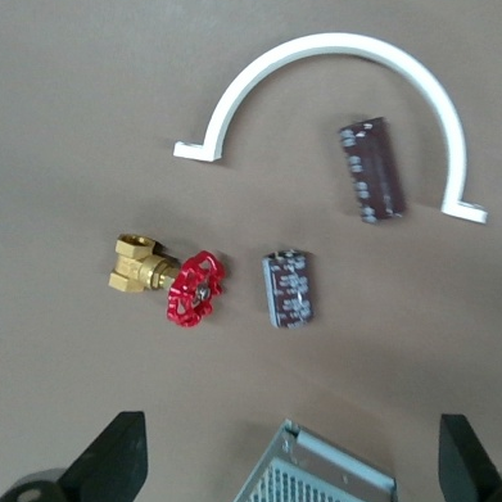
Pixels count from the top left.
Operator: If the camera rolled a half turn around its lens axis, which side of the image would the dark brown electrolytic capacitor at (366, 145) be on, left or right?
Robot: Left
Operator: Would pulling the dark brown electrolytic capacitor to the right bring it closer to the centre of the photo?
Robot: No
